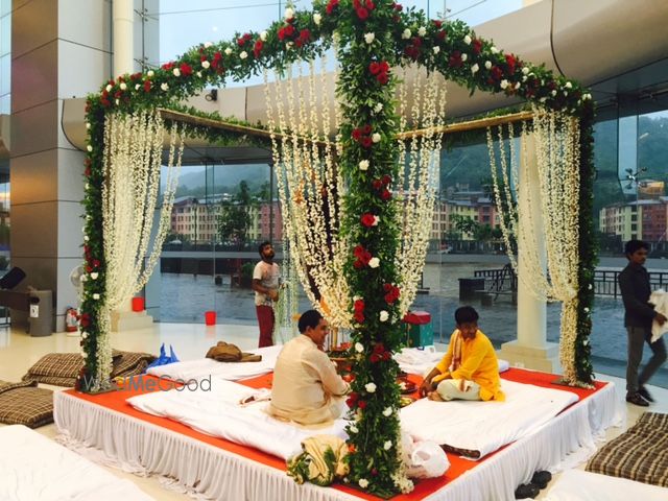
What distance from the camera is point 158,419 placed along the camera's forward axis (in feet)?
14.4

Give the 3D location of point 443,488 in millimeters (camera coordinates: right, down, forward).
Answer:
(604, 1320, 3131)

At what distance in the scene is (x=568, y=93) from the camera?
4.92m

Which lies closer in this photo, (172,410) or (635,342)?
(172,410)

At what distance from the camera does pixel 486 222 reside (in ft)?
28.5

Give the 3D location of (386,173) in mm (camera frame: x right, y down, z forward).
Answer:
(298, -433, 3193)

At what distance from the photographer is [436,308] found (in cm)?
974

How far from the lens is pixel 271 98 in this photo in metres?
8.21

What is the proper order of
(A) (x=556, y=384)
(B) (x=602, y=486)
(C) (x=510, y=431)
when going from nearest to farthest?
(B) (x=602, y=486)
(C) (x=510, y=431)
(A) (x=556, y=384)

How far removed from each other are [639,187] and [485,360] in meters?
3.55

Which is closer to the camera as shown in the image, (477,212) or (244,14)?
(477,212)

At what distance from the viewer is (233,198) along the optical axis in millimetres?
11688

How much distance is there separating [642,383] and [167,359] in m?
4.99

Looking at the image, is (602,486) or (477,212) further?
(477,212)

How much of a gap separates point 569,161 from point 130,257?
419 cm

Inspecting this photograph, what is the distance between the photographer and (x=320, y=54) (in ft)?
12.5

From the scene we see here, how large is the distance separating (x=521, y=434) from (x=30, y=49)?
11.1 m

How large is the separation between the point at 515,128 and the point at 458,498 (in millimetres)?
4145

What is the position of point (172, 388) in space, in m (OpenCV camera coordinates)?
(-1.53, 1.31, 5.36)

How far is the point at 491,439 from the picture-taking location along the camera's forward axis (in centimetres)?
374

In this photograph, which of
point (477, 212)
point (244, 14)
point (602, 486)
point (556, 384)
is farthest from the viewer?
point (244, 14)

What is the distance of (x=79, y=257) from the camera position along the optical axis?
10.6 meters

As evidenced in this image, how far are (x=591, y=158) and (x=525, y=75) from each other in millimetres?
1229
